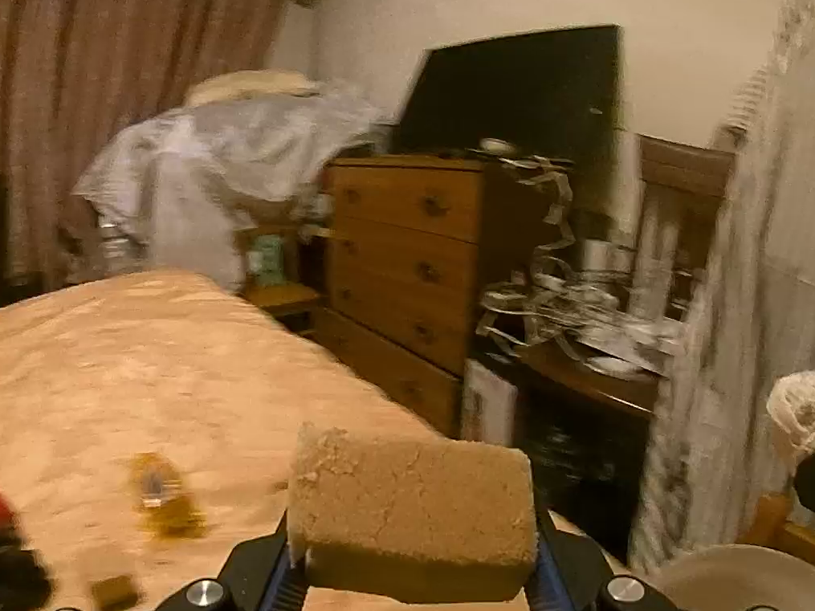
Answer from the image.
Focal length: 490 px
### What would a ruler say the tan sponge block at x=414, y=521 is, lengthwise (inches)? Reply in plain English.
The longest visible dimension of the tan sponge block at x=414, y=521 is 2.0 inches.

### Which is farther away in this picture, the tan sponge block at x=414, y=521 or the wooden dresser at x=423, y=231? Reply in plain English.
Between the tan sponge block at x=414, y=521 and the wooden dresser at x=423, y=231, the greater distance from the camera belongs to the wooden dresser.

